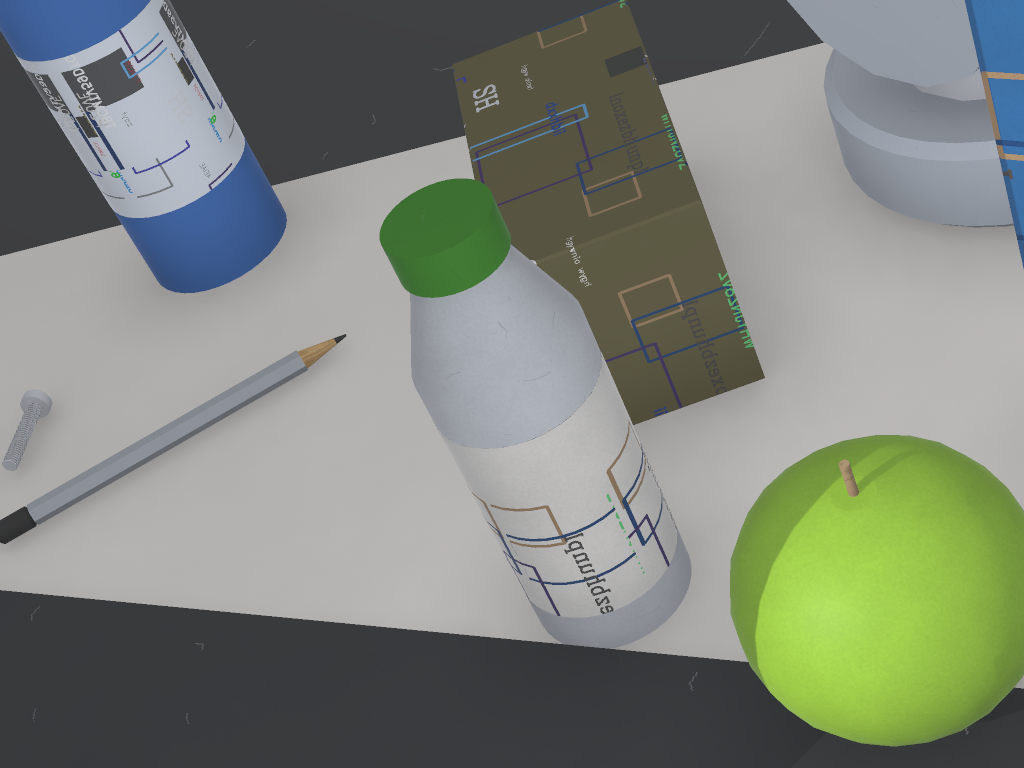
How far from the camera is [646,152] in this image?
55.1 centimetres

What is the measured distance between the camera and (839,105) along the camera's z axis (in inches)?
23.78

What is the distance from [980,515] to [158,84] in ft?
1.231

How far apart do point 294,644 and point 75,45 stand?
24.0 centimetres

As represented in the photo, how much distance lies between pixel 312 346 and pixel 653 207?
176mm

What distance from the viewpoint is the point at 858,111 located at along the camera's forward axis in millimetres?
596

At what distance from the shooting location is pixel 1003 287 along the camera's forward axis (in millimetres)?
563

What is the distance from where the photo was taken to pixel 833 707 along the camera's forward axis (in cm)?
42.1

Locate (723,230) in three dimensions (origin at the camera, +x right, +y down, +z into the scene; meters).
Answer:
(0.075, -0.054, 0.633)

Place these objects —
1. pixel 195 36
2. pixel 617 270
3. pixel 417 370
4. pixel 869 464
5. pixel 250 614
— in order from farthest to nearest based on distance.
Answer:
pixel 195 36, pixel 250 614, pixel 617 270, pixel 417 370, pixel 869 464

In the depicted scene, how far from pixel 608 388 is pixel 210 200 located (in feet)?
0.911

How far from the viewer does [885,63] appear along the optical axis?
0.570 metres

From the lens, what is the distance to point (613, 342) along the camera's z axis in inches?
21.77

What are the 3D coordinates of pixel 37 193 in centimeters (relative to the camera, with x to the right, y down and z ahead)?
(-25.7, -10.3, 97.1)

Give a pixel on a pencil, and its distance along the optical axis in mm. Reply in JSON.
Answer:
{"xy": [162, 440], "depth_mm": 648}

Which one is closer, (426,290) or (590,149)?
(426,290)

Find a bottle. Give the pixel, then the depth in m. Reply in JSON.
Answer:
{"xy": [534, 421], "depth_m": 0.455}

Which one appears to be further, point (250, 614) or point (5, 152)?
point (5, 152)

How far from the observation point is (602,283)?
538 millimetres
